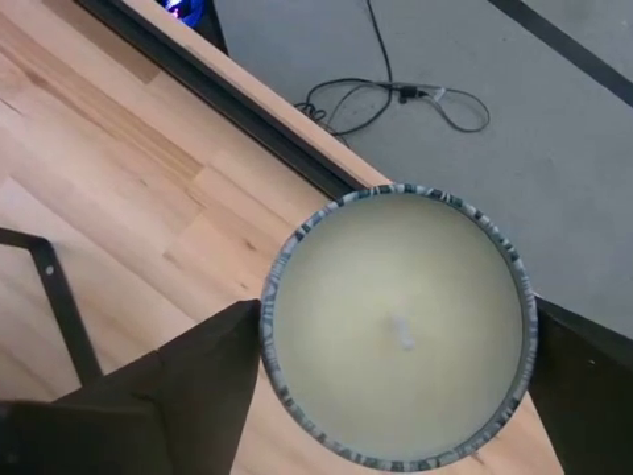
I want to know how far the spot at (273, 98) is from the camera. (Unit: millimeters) The estimated depth of the spot at (273, 98) from the camera is 337 millimeters.
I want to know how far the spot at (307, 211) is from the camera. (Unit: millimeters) The estimated depth of the spot at (307, 211) from the camera is 325 millimeters.
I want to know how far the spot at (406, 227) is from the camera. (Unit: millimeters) The estimated depth of the spot at (406, 227) from the camera is 100 millimeters.
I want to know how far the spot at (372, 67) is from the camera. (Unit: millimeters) The estimated depth of the spot at (372, 67) from the camera is 1257 millimeters.
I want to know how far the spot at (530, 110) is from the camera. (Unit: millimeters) The estimated depth of the spot at (530, 110) from the camera is 1236 millimeters.
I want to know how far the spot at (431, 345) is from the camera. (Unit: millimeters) The estimated depth of the spot at (431, 345) from the camera is 97 millimeters.
